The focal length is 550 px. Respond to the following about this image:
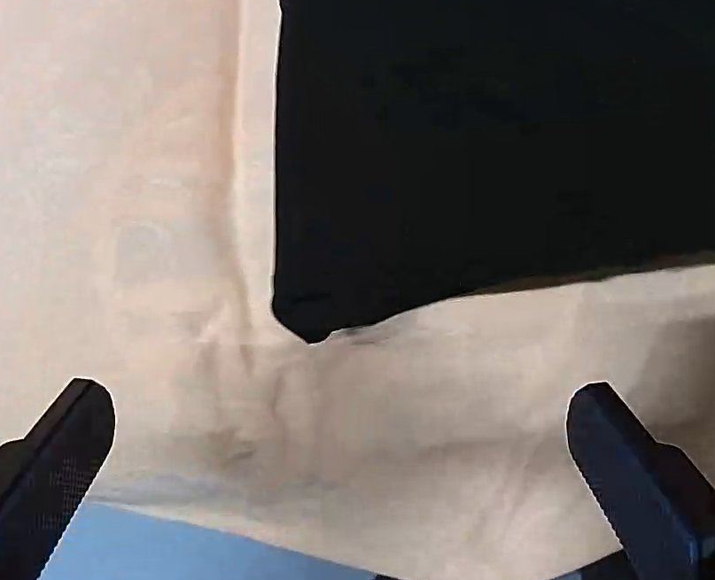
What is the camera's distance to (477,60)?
0.251 metres

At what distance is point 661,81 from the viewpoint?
24.7 centimetres

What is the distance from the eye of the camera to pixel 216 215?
341mm

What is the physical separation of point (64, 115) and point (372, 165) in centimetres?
24.8

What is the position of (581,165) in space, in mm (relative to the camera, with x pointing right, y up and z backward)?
(112, 59, -249)

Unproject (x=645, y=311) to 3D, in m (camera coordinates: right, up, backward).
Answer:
(0.194, -0.019, -0.333)

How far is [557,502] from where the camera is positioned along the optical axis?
0.326m

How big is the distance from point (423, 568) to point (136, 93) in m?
0.385

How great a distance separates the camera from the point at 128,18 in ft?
1.150

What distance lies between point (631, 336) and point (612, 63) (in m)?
0.179

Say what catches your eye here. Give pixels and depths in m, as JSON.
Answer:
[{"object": "peach cloth", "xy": [22, 152], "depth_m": 0.343}]

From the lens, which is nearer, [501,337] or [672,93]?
[672,93]

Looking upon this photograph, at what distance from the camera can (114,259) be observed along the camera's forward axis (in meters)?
0.337

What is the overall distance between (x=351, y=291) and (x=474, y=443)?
0.144 m

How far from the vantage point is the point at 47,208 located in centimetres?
34.0

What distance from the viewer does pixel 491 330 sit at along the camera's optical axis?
0.346 meters
